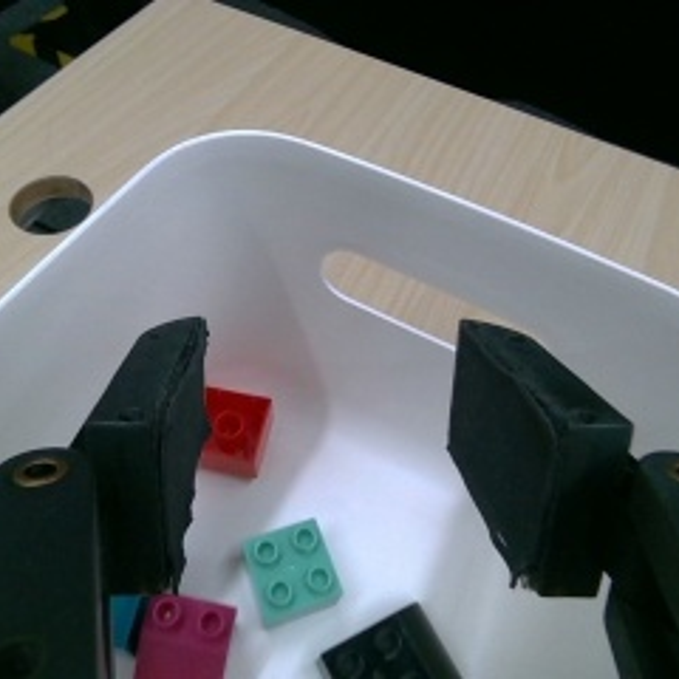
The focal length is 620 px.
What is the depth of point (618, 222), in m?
0.39
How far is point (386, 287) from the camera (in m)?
0.35
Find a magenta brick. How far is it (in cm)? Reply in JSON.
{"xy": [185, 637], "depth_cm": 21.3}
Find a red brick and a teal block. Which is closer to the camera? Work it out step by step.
Red brick: at (236, 431), depth ≈ 26.6 cm
Teal block: at (292, 570), depth ≈ 24.0 cm
Comparison: 24.0 < 26.6
Answer: teal block
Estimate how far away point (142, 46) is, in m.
0.46
